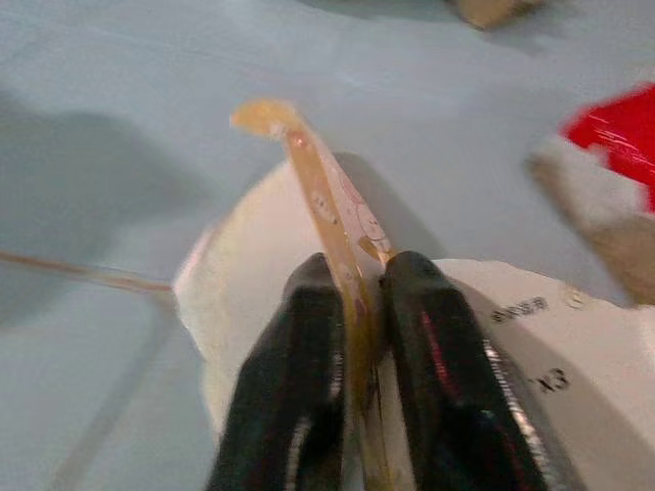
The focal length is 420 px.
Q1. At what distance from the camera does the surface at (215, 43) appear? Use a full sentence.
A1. The estimated depth of the surface at (215, 43) from the camera is 18.4 cm.

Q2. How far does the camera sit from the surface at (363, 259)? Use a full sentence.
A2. The depth of the surface at (363, 259) is 10.3 cm.

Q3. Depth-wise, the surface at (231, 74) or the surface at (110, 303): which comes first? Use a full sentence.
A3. Depth-wise, of the surface at (231, 74) and the surface at (110, 303), the nearer is the surface at (110, 303).

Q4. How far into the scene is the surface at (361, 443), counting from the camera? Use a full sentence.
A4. Looking through the camera, the surface at (361, 443) is about 8.1 cm away.

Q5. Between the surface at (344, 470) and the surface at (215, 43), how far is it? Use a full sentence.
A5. The actual distance between the surface at (215, 43) and the surface at (344, 470) is close to 17.7 cm.

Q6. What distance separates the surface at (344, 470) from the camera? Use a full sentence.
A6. The camera is separated from the surface at (344, 470) by 7.4 cm.

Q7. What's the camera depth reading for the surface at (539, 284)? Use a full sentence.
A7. The estimated depth of the surface at (539, 284) from the camera is 10.4 cm.

